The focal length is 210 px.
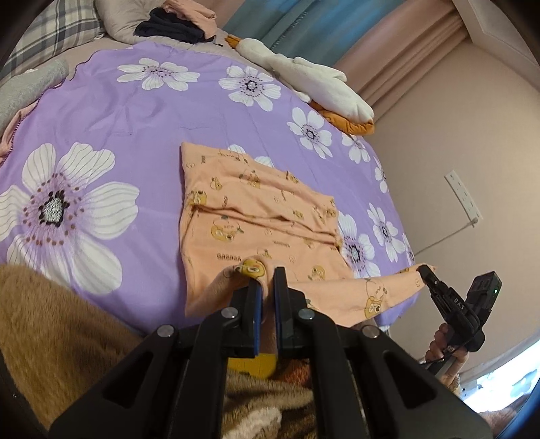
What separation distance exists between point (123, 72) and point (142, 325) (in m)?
0.554

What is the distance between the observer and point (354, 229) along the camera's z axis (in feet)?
1.768

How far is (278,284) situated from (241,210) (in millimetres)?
216

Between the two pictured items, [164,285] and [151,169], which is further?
[151,169]

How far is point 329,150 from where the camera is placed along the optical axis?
0.788 m

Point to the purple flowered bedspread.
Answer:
[135,111]

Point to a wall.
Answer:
[465,152]

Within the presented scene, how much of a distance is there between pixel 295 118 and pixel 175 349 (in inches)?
31.35

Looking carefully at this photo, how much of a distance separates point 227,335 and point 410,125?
74.75 inches

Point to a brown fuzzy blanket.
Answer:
(51, 330)

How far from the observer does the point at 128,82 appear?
31.2cm

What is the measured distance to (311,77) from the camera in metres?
0.709

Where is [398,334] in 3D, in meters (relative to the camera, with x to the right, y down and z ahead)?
(0.873, 0.771, 1.062)

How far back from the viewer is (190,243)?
236mm

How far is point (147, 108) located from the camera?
12.27 inches

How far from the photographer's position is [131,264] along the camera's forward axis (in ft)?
0.599

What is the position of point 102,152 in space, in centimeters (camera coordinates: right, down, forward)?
(-24.3, -10.0, 21.5)

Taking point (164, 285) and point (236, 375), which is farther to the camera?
point (236, 375)

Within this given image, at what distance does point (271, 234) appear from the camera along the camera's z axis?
32.6 centimetres

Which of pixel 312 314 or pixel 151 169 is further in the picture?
pixel 151 169
